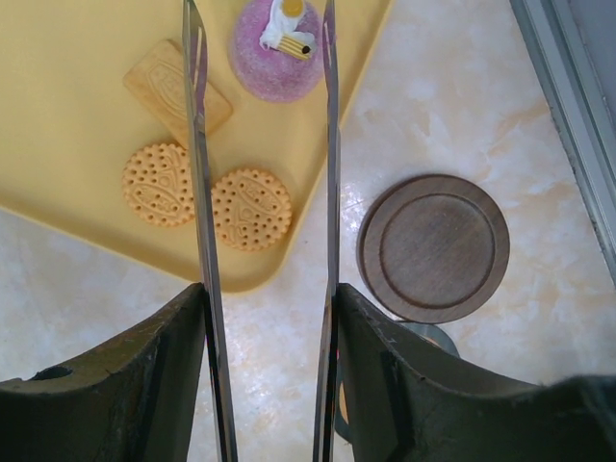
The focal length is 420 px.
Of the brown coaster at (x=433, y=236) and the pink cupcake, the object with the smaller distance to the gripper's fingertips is the pink cupcake.
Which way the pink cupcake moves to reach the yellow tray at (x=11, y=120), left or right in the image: left.
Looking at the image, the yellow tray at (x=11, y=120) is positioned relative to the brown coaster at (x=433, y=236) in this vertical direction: up.
